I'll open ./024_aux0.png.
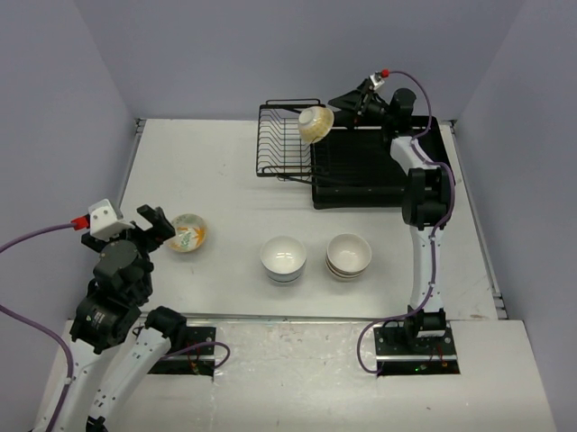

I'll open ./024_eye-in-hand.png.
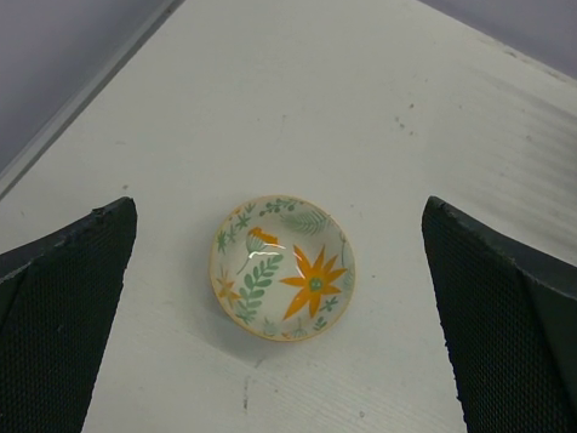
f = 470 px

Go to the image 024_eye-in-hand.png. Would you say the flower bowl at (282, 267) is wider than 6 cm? Yes.
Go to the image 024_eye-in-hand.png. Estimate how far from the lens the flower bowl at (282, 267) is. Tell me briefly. I'd estimate 42.9 cm.
